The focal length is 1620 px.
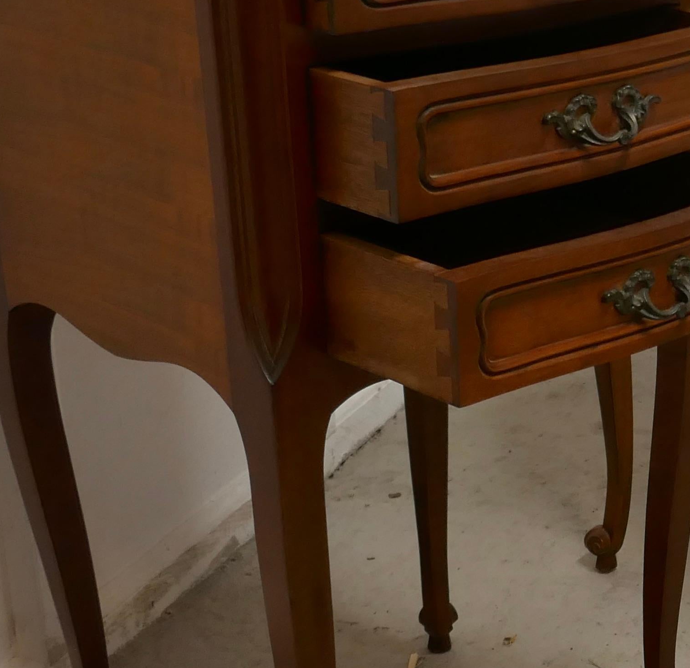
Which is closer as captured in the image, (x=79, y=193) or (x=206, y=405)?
(x=79, y=193)

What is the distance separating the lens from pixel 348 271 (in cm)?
119

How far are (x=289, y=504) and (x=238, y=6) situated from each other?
0.37 metres

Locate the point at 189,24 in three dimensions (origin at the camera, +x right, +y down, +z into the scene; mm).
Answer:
(-107, -216, 1151)

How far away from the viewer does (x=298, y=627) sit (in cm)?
126

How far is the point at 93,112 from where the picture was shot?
128 centimetres

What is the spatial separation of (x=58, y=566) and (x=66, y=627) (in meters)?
0.08

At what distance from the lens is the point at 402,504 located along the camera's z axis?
222 centimetres

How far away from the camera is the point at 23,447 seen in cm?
150

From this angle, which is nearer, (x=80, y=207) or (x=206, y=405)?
(x=80, y=207)

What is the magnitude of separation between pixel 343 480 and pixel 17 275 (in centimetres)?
96

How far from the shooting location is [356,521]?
2.18 meters

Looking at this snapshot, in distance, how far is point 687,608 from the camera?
190cm

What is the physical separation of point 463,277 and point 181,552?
1.00m

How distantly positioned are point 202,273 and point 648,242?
0.34 m

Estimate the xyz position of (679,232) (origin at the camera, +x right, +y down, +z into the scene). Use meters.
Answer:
(0.26, -0.08, 1.24)

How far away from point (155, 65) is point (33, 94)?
0.60 ft

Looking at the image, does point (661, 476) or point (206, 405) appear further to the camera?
point (206, 405)

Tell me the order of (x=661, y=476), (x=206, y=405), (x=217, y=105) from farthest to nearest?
1. (x=206, y=405)
2. (x=661, y=476)
3. (x=217, y=105)

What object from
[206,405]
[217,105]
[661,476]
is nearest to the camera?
[217,105]

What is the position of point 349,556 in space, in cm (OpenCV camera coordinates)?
(1, 29, 209)

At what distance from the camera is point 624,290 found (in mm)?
1220

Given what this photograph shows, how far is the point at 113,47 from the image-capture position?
4.05ft
